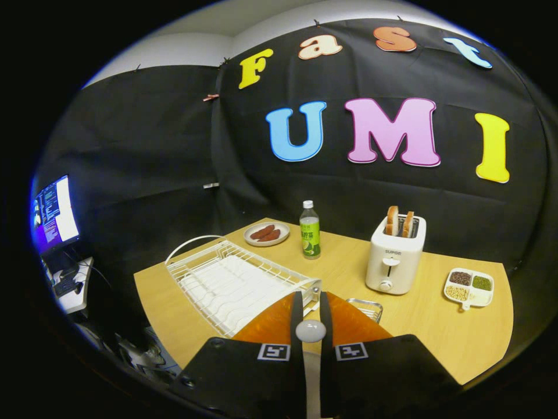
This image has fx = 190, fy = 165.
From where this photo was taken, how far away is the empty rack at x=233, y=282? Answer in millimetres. Roughly 500 mm from the viewpoint.
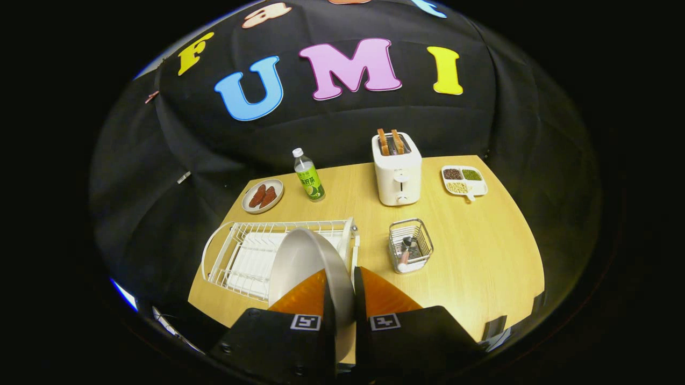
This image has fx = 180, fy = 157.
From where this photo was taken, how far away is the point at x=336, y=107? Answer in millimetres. Roughly 599 mm from the viewpoint.
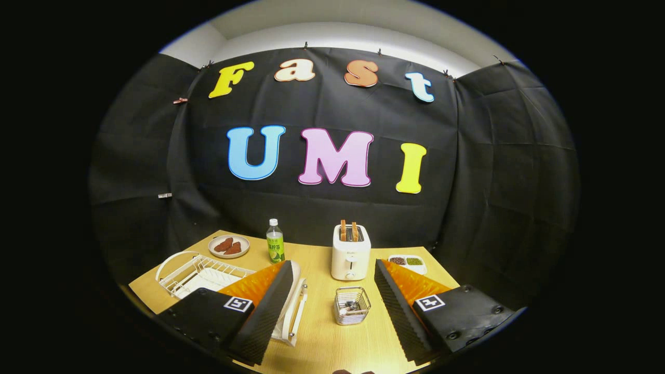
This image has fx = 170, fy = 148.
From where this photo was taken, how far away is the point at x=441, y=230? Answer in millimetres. Roughly 958 mm from the viewpoint.
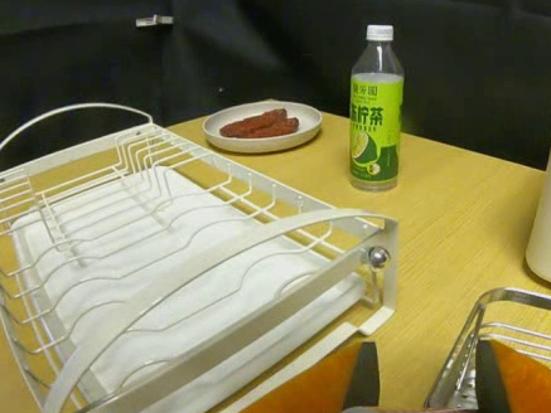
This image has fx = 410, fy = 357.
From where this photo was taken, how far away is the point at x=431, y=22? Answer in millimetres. Roughly 557 mm from the viewpoint.
